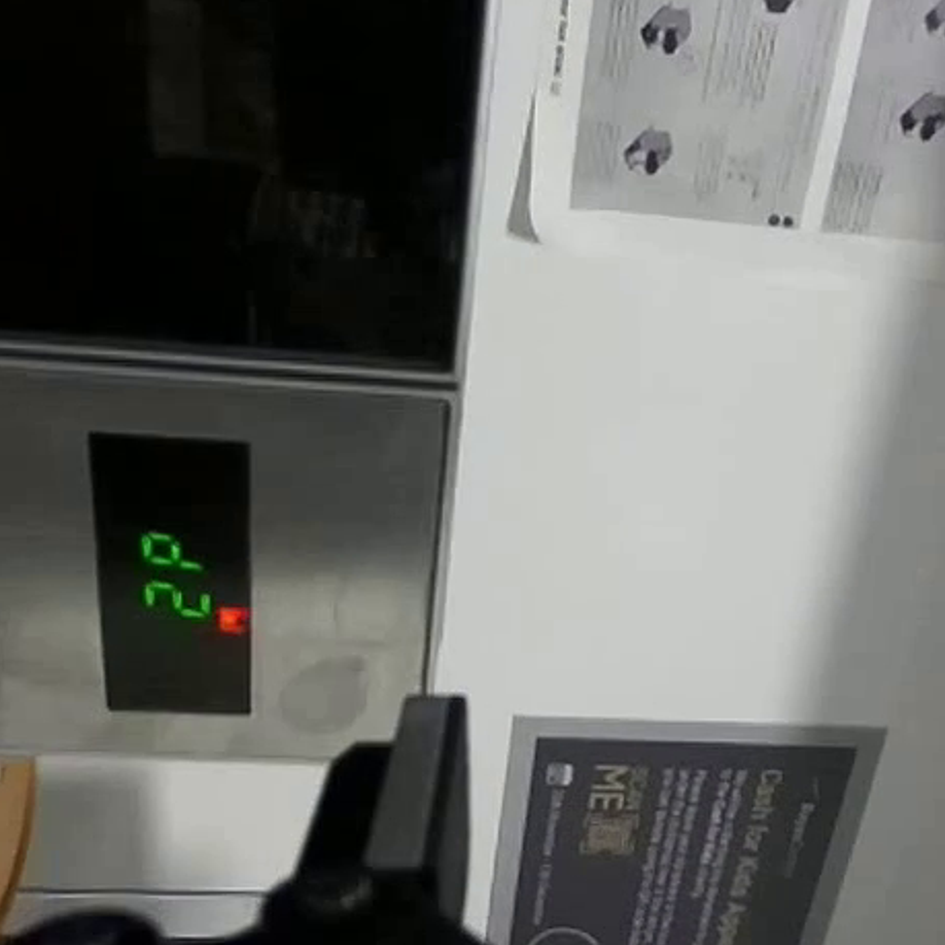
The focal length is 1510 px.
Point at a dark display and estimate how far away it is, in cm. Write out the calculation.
Position in the image: (169, 484)
Opposite edges: (97, 576), (249, 571)
Apparent size = √((249 - 97)² + (576 - 571)²) = 152 px
Physical size ≈ 2.4 cm
Depth = focal length × physical size / apparent size = 1510 × 2.4 / 152 = 23.8 cm
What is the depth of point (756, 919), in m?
1.032
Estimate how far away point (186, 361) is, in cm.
22.5
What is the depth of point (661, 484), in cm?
81.6
